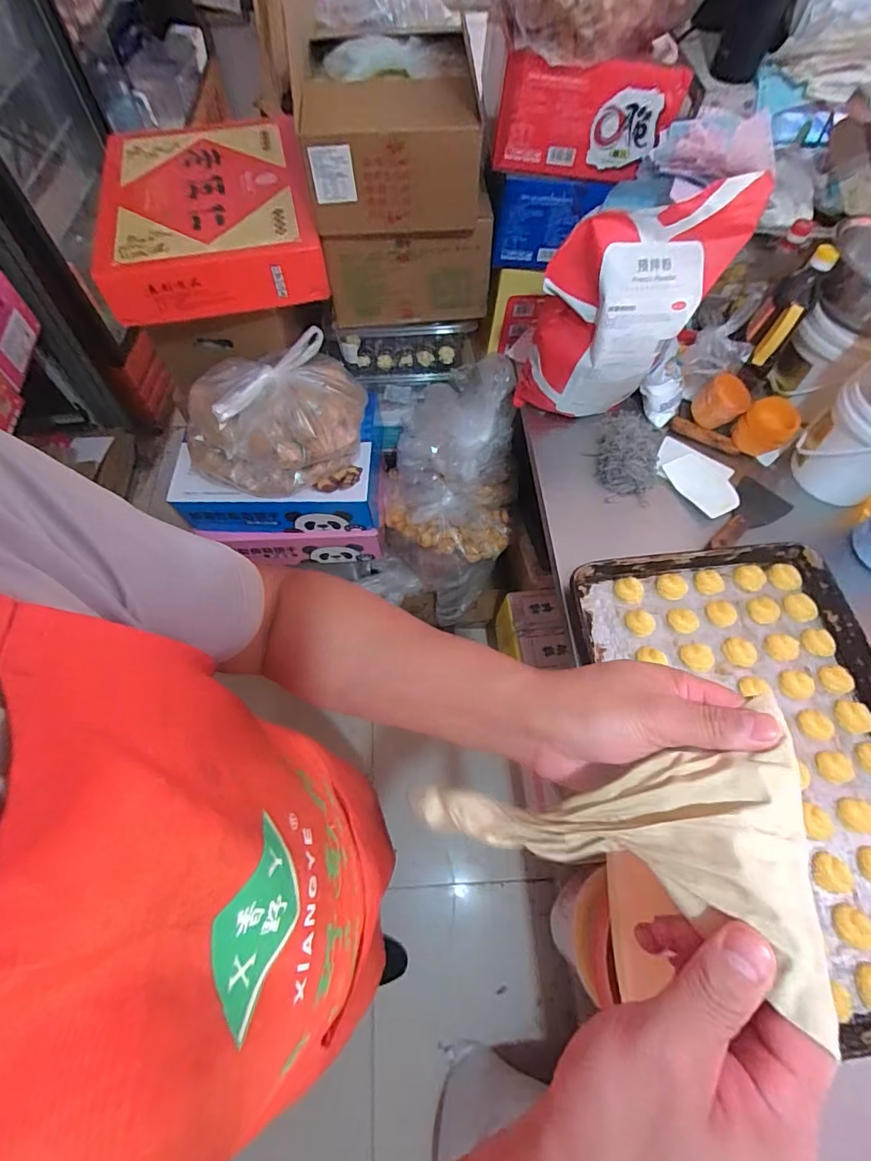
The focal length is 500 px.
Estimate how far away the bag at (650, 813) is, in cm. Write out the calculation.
Edges: (423, 816), (805, 816)
Physical size ~ 19.0 cm
Size in the image = 805 - 423 = 382 px
Distance = focal length * physical size / size in the image = 500 * 19.0 / 382 = 24.9 cm
